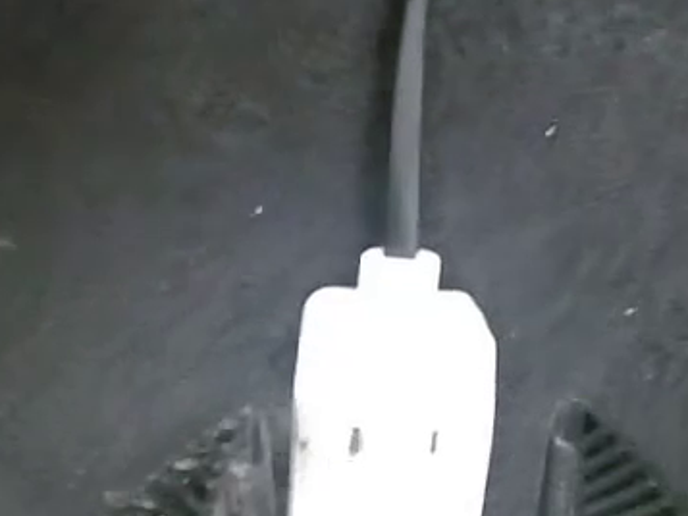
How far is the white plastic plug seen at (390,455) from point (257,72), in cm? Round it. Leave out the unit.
6
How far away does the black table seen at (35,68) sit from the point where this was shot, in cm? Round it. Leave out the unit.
13
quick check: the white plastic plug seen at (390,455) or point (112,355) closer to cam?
white plastic plug seen at (390,455)
